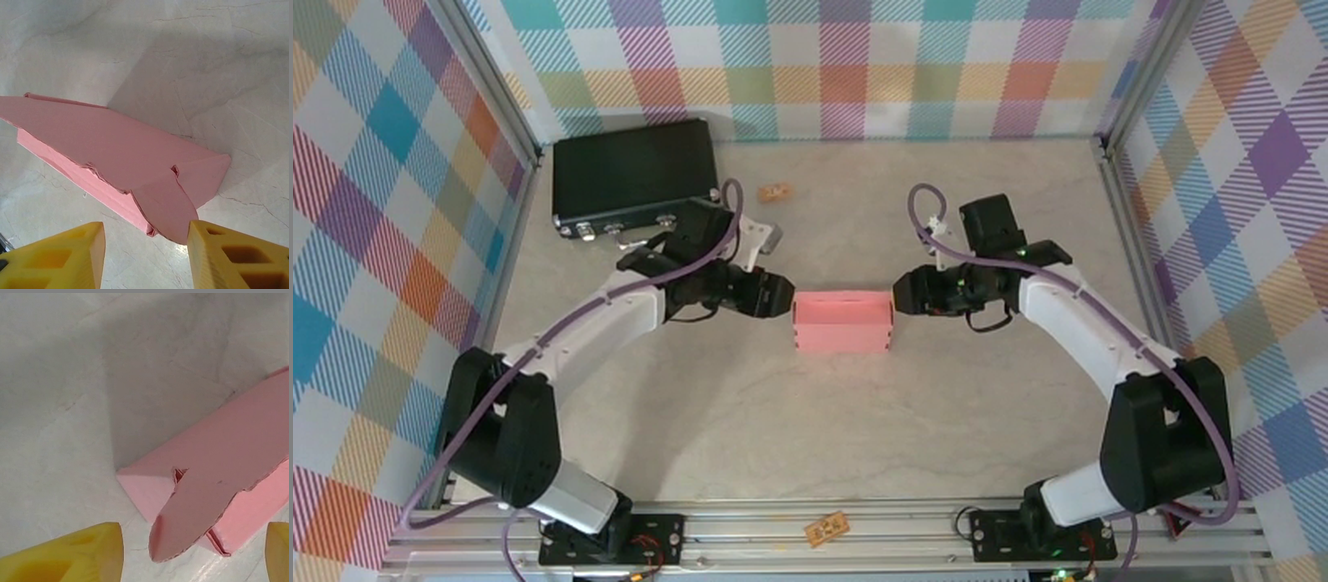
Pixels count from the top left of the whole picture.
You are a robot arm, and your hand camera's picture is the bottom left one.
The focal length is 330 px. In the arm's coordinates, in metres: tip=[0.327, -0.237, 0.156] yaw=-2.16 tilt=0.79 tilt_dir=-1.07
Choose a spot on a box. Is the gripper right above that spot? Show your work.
Box: at (288, 432)
Where the gripper would land: (181, 537)
Gap right in the picture ≈ 0.043 m
Gap up in the picture ≈ 0.035 m
Picture right, in the arm's axes = (cos(yaw), sin(yaw)) = (cos(-2.16), sin(-2.16)) = (-0.556, -0.831)
Picture up, in the arm's axes = (-sin(yaw), cos(yaw)) = (0.831, -0.556)
Move = gap right · picture right + gap up · picture up = 0.043 · (-0.556, -0.831) + 0.035 · (0.831, -0.556) = (0.005, -0.055) m
Goal = tip + move = (0.327, -0.237) + (0.005, -0.055) = (0.332, -0.292) m
Length of the move = √(0.005² + (-0.055)²) = 0.055 m
Lined up (within 0.02 m)? 0.055 ≥ 0.02, so no
